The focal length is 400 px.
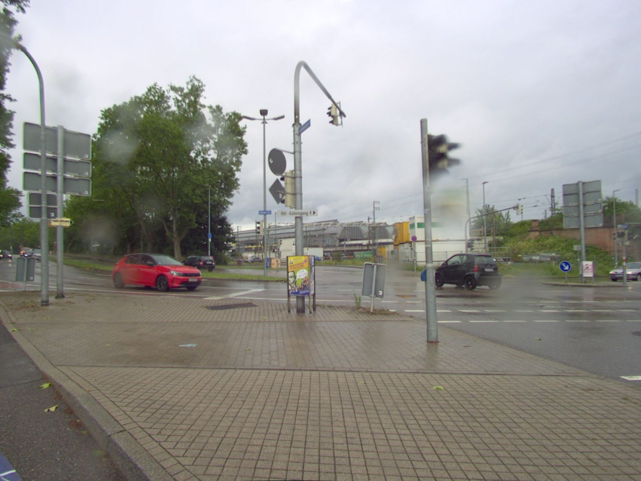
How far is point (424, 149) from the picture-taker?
21.1 ft

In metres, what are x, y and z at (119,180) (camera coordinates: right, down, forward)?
(-23.01, -6.64, 44.20)

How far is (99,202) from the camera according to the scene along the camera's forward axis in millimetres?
64982

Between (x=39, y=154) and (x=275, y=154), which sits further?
(x=39, y=154)

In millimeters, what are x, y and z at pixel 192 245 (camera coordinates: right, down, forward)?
(-15615, 581, 47728)

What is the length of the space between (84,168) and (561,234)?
5352 cm

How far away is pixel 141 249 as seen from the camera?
5785 cm

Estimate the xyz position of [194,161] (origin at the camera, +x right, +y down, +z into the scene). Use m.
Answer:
(-15.48, -9.35, 47.87)

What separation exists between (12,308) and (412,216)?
42452 mm

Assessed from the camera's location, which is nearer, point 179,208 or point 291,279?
point 291,279

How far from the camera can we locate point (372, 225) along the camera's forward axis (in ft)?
172

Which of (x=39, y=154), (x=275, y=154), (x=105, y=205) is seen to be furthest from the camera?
(x=105, y=205)

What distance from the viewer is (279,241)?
40.7 m

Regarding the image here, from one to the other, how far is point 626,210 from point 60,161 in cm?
5613

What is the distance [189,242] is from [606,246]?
48319 mm

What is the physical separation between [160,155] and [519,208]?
3681 centimetres

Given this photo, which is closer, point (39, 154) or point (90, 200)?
point (39, 154)

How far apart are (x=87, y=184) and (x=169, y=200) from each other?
127 feet

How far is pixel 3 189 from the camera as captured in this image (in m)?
69.6

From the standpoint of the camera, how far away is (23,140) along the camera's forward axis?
10.2 metres

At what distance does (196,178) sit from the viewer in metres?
43.1

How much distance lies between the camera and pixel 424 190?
6.36 metres

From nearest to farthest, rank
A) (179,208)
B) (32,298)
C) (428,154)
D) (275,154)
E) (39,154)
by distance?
(428,154) → (275,154) → (32,298) → (39,154) → (179,208)
